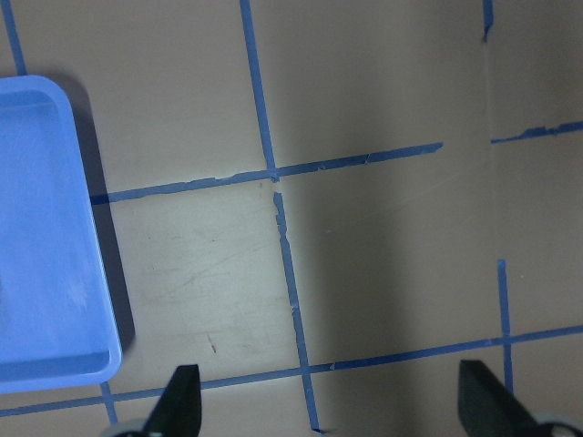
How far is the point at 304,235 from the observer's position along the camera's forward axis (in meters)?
0.47

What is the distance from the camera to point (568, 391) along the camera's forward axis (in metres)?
0.52

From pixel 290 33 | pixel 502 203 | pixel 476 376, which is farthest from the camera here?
pixel 502 203

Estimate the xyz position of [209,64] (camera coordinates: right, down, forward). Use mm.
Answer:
(-87, -161, 435)

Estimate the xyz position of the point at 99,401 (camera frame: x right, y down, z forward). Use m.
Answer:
(-0.234, 0.218, 0.509)

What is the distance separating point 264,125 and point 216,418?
355 millimetres

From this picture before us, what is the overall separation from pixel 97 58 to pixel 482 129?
0.41m

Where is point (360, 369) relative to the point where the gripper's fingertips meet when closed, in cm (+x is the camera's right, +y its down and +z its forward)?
(6.7, 12.1, 34.4)

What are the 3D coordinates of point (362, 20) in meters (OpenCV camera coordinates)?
(0.069, -0.203, 0.428)

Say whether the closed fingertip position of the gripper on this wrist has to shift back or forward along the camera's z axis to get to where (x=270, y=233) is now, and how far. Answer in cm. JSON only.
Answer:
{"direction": "forward", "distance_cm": 31.0}

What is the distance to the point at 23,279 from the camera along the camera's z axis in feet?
1.56

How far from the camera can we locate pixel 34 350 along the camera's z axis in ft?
1.61

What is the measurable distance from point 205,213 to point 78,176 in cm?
13.1

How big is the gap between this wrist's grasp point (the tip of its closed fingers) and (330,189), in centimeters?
31.6

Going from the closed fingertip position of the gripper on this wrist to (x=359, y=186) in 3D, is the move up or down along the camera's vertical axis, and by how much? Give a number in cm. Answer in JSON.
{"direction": "up", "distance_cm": 9.5}

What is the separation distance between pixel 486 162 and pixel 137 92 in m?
0.38

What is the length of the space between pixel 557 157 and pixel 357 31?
0.836 ft

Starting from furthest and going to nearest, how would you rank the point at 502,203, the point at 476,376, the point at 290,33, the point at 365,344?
the point at 365,344, the point at 502,203, the point at 290,33, the point at 476,376

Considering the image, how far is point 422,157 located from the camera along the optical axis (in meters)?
0.46

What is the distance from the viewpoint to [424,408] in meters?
0.52

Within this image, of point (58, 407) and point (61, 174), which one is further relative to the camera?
point (58, 407)

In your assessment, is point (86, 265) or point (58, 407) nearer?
point (86, 265)

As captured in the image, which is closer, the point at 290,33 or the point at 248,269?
the point at 290,33

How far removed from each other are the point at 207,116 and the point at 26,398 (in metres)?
0.40

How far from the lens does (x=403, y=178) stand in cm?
46.0

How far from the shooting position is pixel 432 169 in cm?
45.9

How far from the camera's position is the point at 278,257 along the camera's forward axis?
47.6cm
